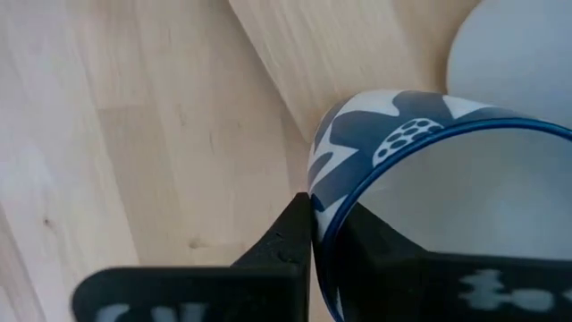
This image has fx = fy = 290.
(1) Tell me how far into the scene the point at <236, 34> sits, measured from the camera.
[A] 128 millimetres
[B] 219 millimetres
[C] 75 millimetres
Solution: [B]
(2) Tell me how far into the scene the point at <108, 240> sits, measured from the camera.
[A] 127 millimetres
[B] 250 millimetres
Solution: [B]
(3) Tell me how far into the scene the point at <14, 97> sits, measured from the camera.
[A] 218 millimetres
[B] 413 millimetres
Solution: [A]
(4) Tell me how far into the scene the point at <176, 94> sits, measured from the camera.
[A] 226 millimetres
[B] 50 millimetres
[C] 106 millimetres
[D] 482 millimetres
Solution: [A]
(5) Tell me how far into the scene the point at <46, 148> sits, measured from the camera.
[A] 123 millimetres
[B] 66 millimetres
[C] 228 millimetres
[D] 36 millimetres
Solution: [C]
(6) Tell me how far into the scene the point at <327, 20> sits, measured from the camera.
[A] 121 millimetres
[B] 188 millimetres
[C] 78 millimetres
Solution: [B]
